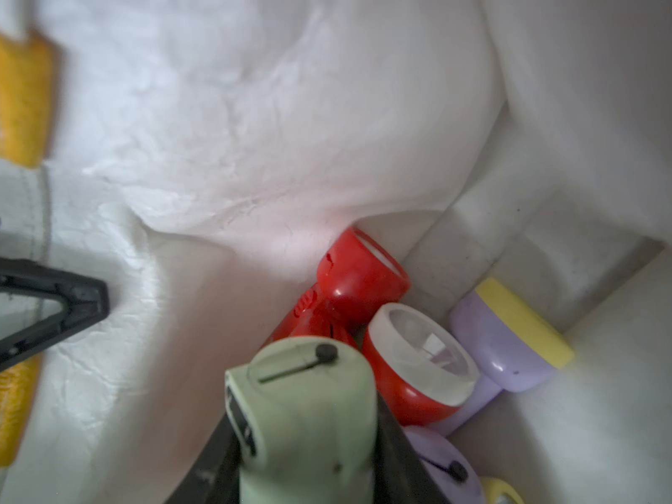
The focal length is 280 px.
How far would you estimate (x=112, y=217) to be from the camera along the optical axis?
0.10 metres

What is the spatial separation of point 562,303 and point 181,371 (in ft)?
0.64

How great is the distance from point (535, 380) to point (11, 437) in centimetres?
21.8

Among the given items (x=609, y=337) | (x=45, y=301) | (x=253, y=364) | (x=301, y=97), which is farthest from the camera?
(x=609, y=337)

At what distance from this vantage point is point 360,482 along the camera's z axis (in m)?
0.07

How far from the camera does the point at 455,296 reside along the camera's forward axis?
177 millimetres

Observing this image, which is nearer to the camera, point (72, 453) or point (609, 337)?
point (72, 453)

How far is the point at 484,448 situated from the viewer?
0.515 ft

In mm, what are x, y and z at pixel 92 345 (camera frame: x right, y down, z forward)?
(-101, 36, 106)

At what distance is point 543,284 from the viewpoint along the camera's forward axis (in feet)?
0.53

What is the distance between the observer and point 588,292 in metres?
0.15

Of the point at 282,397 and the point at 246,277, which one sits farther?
the point at 246,277

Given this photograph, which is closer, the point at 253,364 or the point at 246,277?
the point at 253,364

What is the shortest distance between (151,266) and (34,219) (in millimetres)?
41

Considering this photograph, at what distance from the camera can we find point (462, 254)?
177mm

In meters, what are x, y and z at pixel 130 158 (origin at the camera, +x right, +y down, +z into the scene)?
(-0.050, -0.021, 0.063)

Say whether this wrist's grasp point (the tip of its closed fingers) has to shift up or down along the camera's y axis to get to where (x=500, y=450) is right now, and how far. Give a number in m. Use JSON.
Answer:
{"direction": "down", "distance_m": 0.043}

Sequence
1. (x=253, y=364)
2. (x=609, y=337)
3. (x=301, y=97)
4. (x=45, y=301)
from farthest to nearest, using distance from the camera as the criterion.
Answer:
(x=609, y=337)
(x=45, y=301)
(x=253, y=364)
(x=301, y=97)

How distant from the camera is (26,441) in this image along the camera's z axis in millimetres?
96

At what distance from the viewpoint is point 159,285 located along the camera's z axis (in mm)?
118

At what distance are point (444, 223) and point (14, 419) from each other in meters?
0.22

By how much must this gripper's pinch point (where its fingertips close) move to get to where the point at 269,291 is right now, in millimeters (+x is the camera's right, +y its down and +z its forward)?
(-32, -28, 77)

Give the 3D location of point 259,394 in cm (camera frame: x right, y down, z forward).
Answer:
(-2.0, 3.3, 7.0)

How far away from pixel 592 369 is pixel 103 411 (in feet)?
0.69

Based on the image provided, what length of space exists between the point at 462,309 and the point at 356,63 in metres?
0.13

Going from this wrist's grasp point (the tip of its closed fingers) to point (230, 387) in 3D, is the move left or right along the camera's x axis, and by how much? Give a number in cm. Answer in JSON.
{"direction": "left", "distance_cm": 1.8}

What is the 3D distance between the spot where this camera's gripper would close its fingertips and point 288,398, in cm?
2.9
